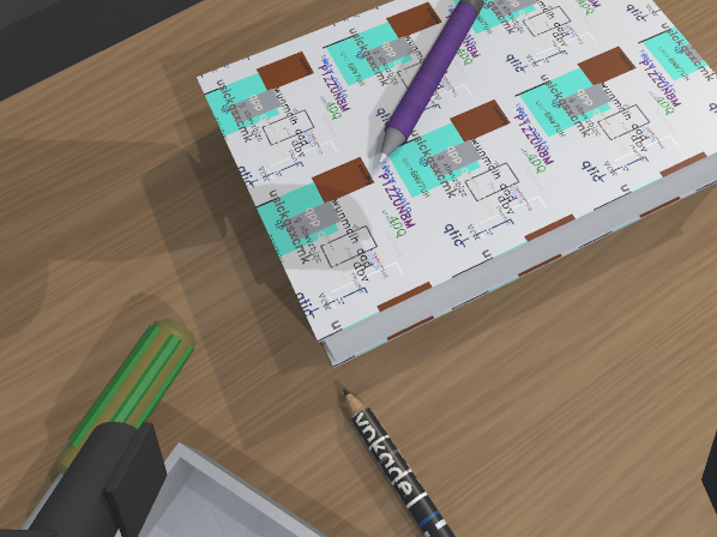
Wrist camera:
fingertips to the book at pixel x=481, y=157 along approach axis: 156mm
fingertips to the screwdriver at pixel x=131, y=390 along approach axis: 95mm
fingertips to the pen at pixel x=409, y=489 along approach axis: 72mm
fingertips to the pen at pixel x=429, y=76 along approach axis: 177mm
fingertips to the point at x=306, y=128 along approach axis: 168mm
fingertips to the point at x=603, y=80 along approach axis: 186mm
